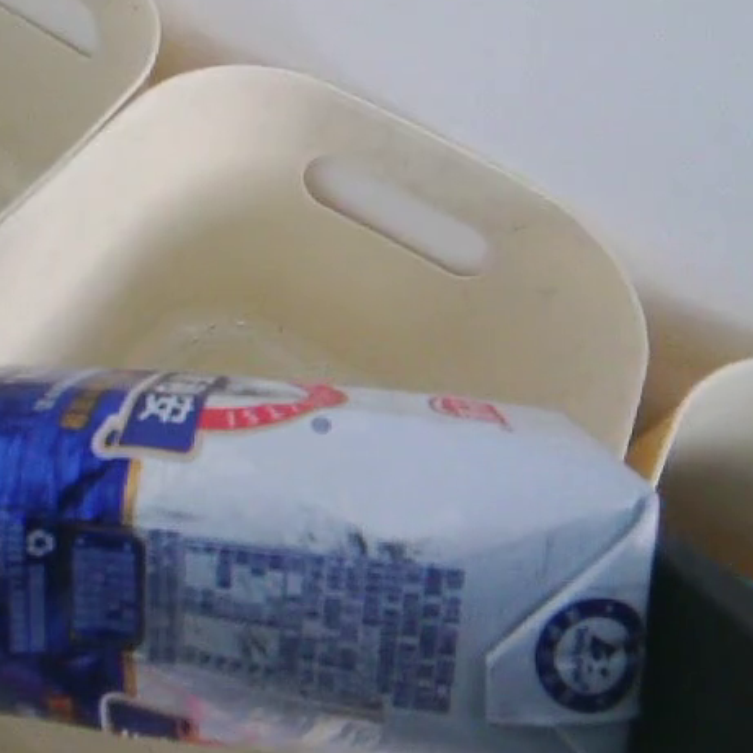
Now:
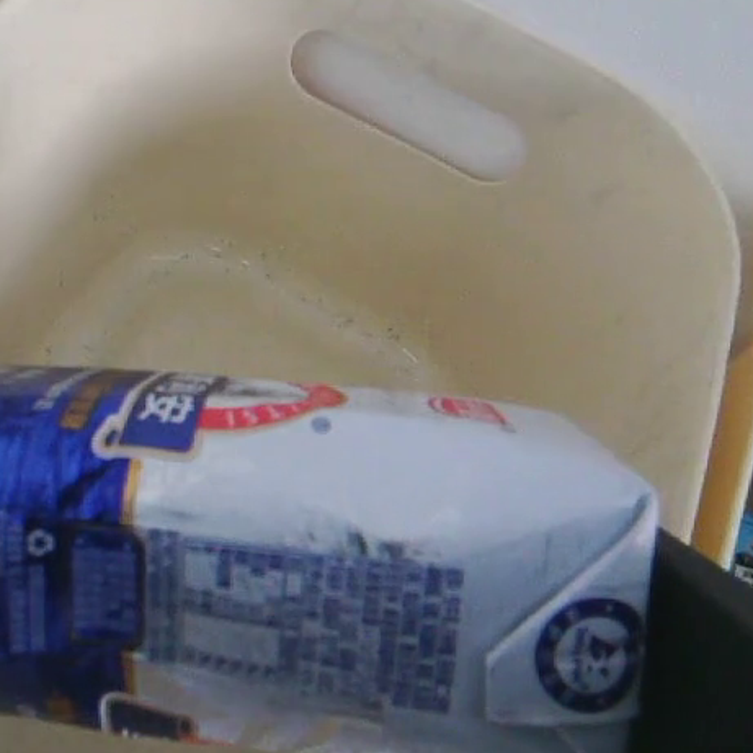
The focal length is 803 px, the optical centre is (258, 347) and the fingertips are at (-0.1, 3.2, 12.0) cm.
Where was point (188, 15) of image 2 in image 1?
[222, 142]
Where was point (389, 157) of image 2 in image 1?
[383, 254]
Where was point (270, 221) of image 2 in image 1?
[286, 300]
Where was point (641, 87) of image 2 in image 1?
[576, 210]
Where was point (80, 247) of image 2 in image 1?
[125, 322]
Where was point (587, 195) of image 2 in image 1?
[538, 290]
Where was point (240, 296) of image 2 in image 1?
[260, 362]
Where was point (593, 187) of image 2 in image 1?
[543, 285]
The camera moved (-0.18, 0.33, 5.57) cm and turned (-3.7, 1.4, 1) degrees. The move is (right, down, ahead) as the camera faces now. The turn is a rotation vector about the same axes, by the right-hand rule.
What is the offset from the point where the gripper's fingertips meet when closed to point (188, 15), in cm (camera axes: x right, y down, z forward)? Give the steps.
In image 1: (222, 142)
Lens distortion: small
With the camera's turn undone = (222, 142) rotated by (3.7, -1.4, -1) degrees = (197, 86)
Shift in y = 86 - 15 = 71 px
Pixels from centre = 86 - 347 = -261 px
Depth = (focal length * move down - pixels from centre * move ahead) / shift = (803 * 0.33 - (-261) * 5.57) / 71 = (264.99 - (-1453.77)) / 71 = 1718.76 / 71 = 24.2 cm
Right of the camera = (x - centre x) * depth / focal length = (188 - 258) * 24.2 / 803 = -2.1 cm
Down from the camera = (y - centre y) * depth / focal length = (15 - 347) * 24.2 / 803 = -10.0 cm
From the fingertips = (right, down, depth) - fingertips = (-2.1, -10.0, 24.2) - (-0.1, 3.2, 12.0) = (-2.0, -13.2, 12.2) cm
Is that point where the fingertips would close? no
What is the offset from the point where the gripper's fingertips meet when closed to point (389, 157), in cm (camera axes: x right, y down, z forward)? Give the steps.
In image 1: (383, 254)
Lens distortion: small
With the camera's turn undone = (383, 254) rotated by (3.7, -1.4, -1) degrees = (362, 199)
Shift in y = 199 - 157 = 42 px
Pixels from centre = 199 - 347 = -148 px
Depth = (focal length * move down - pixels from centre * move ahead) / shift = (803 * 0.33 - (-148) * 5.57) / 42 = (264.99 - (-824.36)) / 42 = 1089.35 / 42 = 25.9 cm
Right of the camera = (x - centre x) * depth / focal length = (389 - 258) * 25.9 / 803 = 4.2 cm
Down from the camera = (y - centre y) * depth / focal length = (157 - 347) * 25.9 / 803 = -6.1 cm
From the fingertips = (right, down, depth) - fingertips = (4.2, -6.1, 25.9) - (-0.1, 3.2, 12.0) = (4.3, -9.3, 13.9) cm
Is that point where the fingertips would close? no
